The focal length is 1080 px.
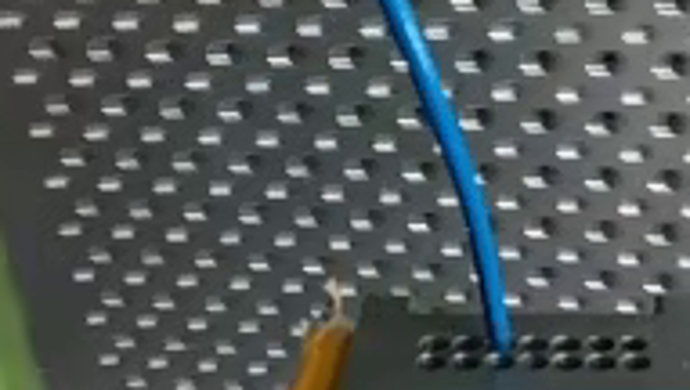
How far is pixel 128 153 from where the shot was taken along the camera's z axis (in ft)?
1.281

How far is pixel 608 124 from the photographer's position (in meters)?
0.333

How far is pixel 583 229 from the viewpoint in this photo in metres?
0.351

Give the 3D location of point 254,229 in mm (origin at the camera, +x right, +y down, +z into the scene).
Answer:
(-31, 12, 389)

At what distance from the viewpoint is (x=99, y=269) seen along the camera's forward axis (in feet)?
1.375

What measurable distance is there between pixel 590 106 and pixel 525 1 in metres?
0.039

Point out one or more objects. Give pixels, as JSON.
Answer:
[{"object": "blue cable", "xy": [417, 52]}, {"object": "black connector", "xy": [532, 384]}]

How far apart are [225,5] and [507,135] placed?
9.6cm

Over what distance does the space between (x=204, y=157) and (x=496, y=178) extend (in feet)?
0.333

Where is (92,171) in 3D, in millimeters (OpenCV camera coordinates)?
(-86, -8, 395)

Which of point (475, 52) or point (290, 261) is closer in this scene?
point (475, 52)

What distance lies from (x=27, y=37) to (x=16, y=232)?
0.269 ft

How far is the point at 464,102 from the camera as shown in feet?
1.111

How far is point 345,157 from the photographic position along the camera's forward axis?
36.2 centimetres

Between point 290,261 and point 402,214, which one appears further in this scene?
point 290,261

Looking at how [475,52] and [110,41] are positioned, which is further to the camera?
[110,41]

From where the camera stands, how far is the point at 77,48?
0.369 meters

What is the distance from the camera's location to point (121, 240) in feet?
1.340
